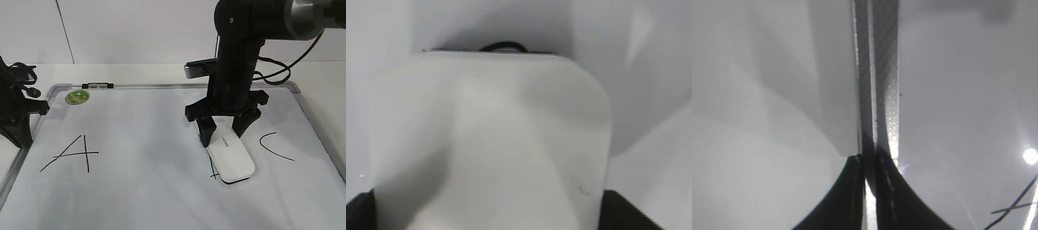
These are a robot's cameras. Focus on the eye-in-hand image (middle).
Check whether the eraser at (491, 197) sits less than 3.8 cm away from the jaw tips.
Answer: yes
